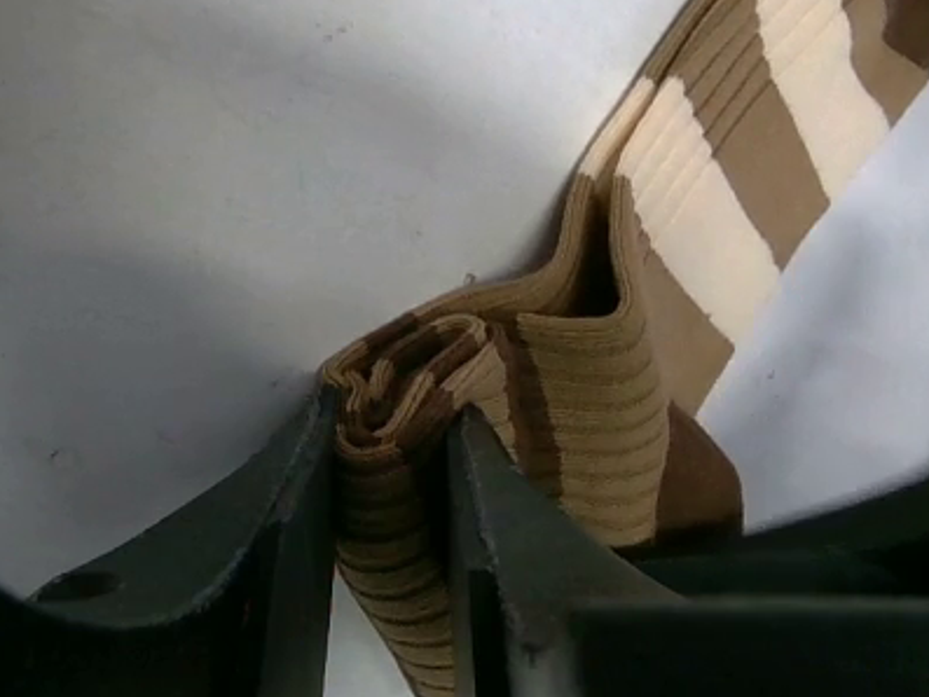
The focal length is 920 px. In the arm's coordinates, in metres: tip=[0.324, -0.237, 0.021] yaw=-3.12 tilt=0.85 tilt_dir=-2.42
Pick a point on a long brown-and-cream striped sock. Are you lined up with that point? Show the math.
Long brown-and-cream striped sock: at (787, 68)
Going straight down, the gripper lands at: (353, 394)
Offset right in the picture ≈ 0.112 m
Offset up in the picture ≈ 0.048 m
Picture right, in the arm's axes = (cos(yaw), sin(yaw)) = (cos(-3.12), sin(-3.12)) = (-1.000, -0.022)
Picture up, in the arm's axes = (-sin(yaw), cos(yaw)) = (0.022, -1.000)
Move = offset right × picture right + offset up × picture up = 0.112 × (-1.000, -0.022) + 0.048 × (0.022, -1.000) = (-0.111, -0.050) m
New position = tip + move = (0.324, -0.237) + (-0.111, -0.050) = (0.213, -0.287) m
Distance to move = √((-0.111)² + (-0.050)²) = 0.122 m
Lined up (within 0.02 m)? 0.122 ≥ 0.02, so no
